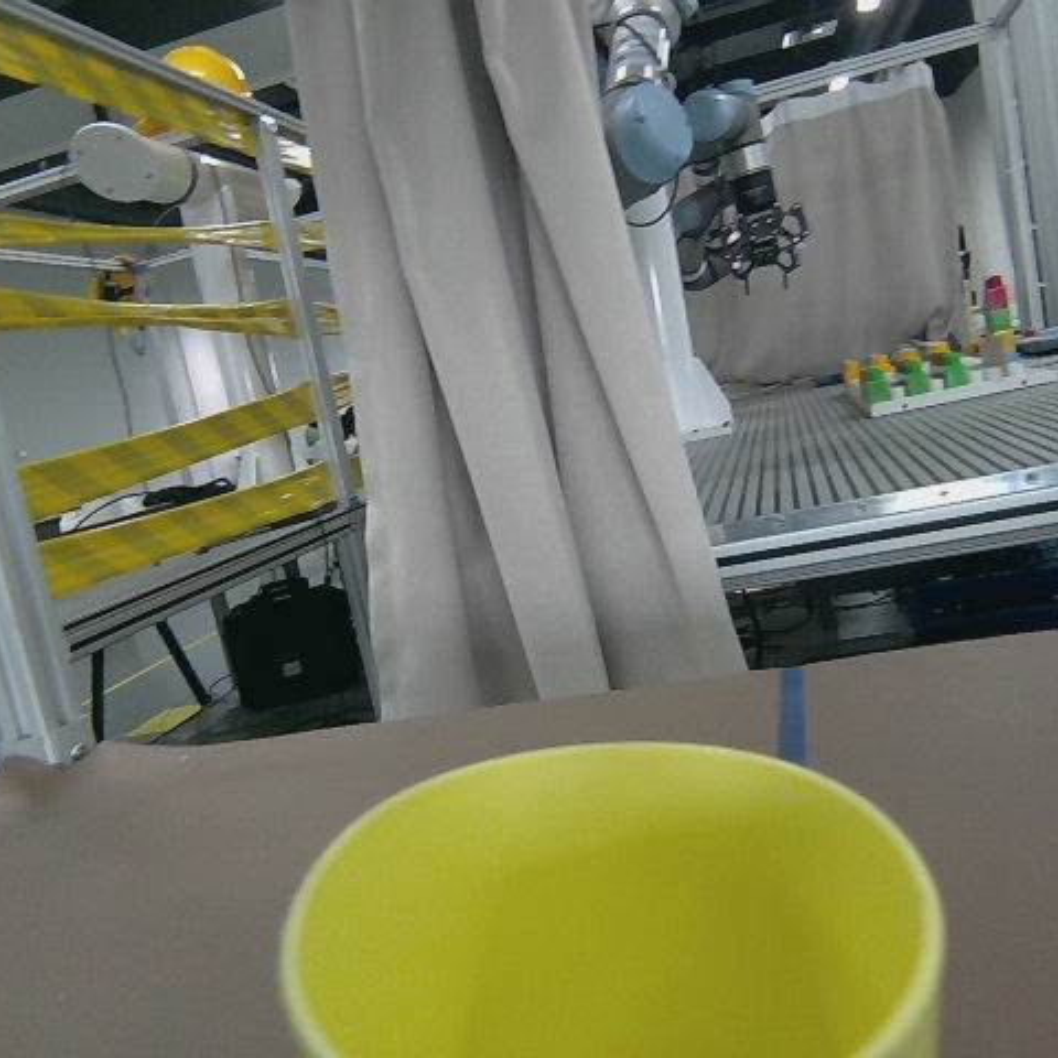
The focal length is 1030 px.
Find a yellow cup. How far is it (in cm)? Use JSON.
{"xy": [785, 898], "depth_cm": 14.4}
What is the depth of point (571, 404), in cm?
101.3
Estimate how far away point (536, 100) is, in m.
0.986
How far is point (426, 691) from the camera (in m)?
1.094
